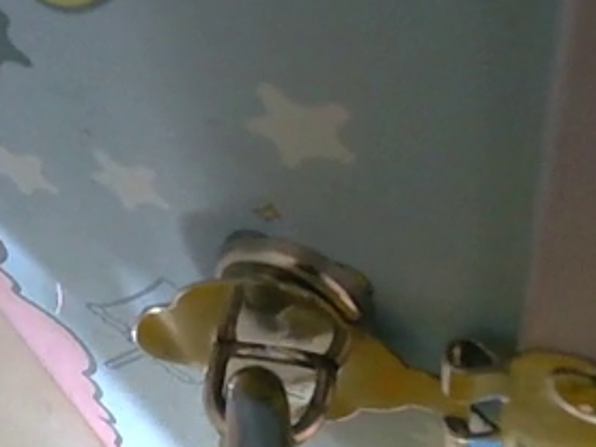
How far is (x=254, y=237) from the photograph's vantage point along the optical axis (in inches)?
2.80

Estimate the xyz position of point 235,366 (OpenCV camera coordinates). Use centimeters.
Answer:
(-0.6, 1.3, 7.8)

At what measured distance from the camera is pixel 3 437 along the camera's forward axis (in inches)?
4.11

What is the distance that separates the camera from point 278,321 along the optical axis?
75 mm

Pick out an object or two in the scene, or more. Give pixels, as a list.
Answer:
- small ring [274,310]

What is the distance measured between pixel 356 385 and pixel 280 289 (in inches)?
0.52

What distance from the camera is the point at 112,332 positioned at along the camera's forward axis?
95 mm

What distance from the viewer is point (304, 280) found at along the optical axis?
0.234 ft

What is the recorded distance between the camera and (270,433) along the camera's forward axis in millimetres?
73

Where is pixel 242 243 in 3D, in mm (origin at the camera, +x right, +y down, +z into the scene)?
(-5, 2, 72)

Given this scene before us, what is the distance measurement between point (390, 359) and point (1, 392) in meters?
0.053

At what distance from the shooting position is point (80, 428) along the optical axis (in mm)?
123

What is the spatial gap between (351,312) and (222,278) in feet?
0.038

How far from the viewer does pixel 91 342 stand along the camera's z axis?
0.326 feet
